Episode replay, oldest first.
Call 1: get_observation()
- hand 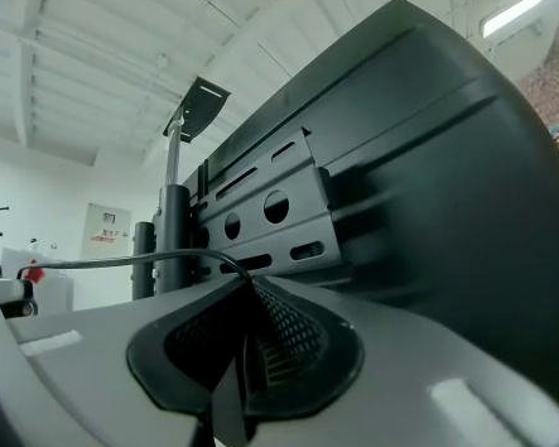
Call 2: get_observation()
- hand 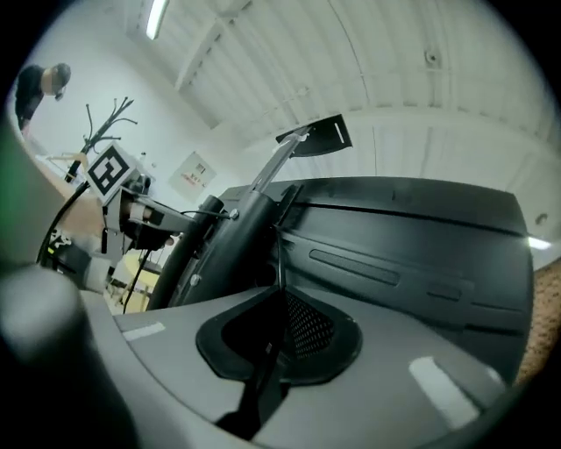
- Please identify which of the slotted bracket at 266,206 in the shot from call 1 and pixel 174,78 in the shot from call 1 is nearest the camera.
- The slotted bracket at 266,206 in the shot from call 1.
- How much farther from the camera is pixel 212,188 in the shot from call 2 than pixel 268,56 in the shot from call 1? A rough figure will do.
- 69 cm.
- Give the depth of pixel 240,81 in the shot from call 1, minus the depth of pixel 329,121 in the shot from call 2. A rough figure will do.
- 106 cm.
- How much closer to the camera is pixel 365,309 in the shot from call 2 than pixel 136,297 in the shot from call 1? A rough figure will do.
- 28 cm.
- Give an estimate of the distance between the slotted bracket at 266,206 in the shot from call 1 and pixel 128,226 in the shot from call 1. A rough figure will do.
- 220 cm.
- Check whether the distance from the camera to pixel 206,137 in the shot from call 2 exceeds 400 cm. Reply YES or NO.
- NO.
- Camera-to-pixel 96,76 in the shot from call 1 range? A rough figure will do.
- 82 cm.
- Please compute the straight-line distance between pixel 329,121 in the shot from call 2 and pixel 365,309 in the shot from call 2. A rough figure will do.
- 42 cm.
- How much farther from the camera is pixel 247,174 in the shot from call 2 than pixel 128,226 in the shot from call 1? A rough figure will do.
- 65 cm.
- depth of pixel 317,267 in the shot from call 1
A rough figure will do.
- 14 cm.
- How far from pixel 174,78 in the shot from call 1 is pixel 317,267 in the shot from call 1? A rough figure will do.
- 183 cm.
